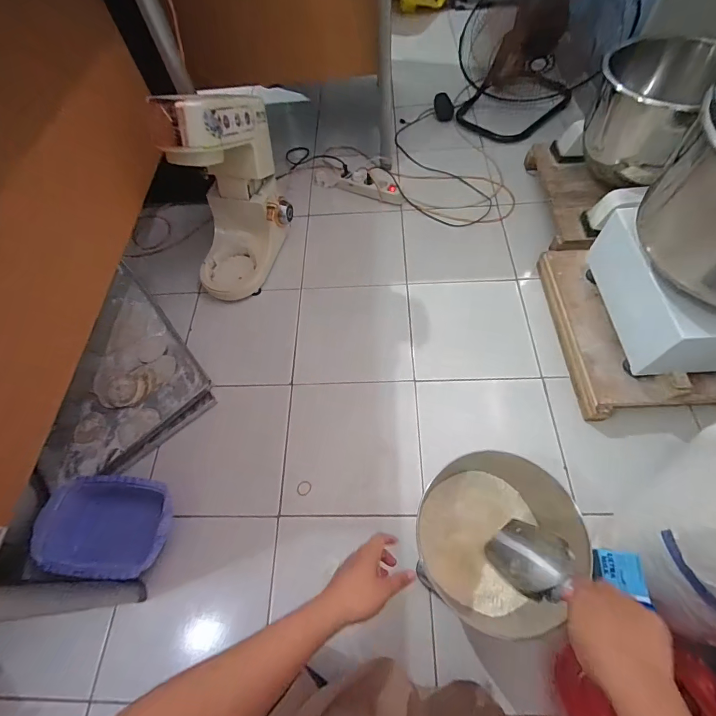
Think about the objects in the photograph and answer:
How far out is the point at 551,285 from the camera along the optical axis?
954 millimetres

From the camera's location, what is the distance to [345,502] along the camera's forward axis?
789 millimetres

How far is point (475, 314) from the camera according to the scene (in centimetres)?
85.7

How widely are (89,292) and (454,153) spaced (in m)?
1.20

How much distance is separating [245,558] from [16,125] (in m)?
0.86

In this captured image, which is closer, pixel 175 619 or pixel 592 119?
pixel 175 619

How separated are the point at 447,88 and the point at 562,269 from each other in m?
1.08

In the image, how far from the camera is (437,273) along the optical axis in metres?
1.08

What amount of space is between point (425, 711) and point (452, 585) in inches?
6.82

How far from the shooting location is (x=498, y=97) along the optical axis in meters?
1.41

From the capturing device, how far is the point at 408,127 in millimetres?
1415

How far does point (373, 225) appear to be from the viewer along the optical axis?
1179mm

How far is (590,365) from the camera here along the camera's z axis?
816 millimetres

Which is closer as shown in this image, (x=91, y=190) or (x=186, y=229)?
(x=91, y=190)

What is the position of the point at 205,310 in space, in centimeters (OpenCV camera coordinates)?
(-42.9, -13.3, 104.8)

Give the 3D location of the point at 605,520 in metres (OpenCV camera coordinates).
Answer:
(0.443, 0.291, 0.670)

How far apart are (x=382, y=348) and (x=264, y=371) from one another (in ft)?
1.28

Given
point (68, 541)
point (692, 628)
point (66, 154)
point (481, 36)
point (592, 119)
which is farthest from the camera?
point (481, 36)

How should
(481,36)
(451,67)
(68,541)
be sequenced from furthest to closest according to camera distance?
(451,67) > (481,36) > (68,541)

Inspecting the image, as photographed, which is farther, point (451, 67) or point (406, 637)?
point (451, 67)

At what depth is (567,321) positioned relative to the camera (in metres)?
0.89

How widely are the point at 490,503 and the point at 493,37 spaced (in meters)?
1.44

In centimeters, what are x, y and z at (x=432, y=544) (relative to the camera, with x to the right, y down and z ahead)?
(12.7, 31.9, 63.8)
